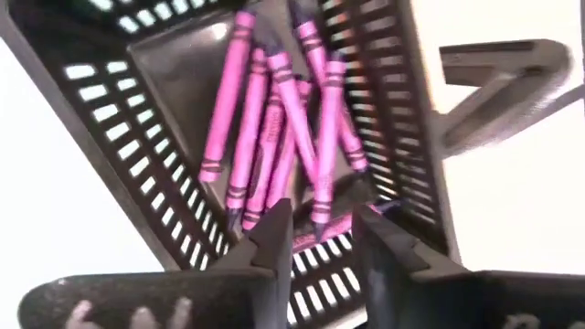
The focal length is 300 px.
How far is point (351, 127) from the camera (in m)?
0.151
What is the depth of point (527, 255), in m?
0.239
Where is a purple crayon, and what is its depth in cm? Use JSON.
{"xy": [259, 79], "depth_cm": 13.2}
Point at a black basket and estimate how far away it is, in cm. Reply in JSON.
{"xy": [124, 54], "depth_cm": 12.1}
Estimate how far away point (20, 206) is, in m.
0.130
